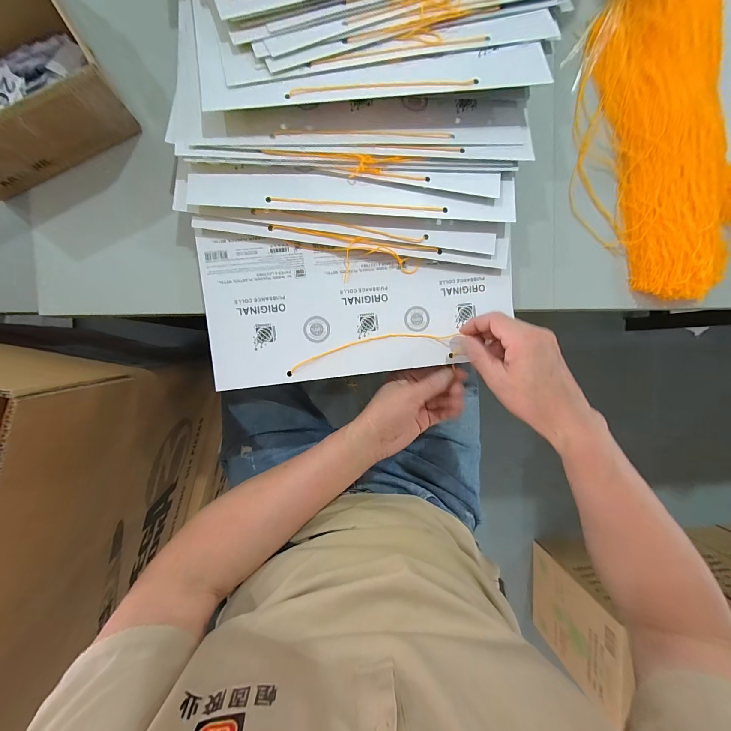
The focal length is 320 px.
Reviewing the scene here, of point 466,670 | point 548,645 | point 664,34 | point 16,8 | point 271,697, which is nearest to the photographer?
point 271,697

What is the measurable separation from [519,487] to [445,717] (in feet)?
3.89

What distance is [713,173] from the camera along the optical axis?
363 millimetres

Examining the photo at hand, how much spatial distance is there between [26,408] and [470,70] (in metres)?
0.48

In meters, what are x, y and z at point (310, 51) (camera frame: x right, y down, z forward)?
(-0.051, -0.289, 0.293)

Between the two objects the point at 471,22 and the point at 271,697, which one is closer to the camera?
the point at 271,697

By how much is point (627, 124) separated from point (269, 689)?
2.095 feet

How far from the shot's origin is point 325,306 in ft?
1.12

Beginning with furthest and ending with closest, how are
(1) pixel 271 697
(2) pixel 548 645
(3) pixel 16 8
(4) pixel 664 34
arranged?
(2) pixel 548 645
(4) pixel 664 34
(3) pixel 16 8
(1) pixel 271 697

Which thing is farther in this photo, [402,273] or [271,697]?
[402,273]

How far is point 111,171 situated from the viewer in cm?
32.9

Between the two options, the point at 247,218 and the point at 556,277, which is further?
the point at 556,277

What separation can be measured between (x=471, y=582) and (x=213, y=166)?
48.5 cm

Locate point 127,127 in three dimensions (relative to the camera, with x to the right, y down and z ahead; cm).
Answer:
(-23.3, -23.4, 31.2)

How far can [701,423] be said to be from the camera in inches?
50.66

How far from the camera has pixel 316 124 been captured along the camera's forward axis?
31.2cm

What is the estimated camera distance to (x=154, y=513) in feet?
1.78

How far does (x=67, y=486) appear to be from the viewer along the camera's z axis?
0.32 m

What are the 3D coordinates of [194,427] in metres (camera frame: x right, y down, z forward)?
(-0.340, 0.124, 0.632)

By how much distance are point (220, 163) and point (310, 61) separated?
4.88 inches

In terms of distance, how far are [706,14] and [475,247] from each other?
38.0 centimetres

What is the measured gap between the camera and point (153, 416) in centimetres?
44.3

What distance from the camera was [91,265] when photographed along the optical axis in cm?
34.3
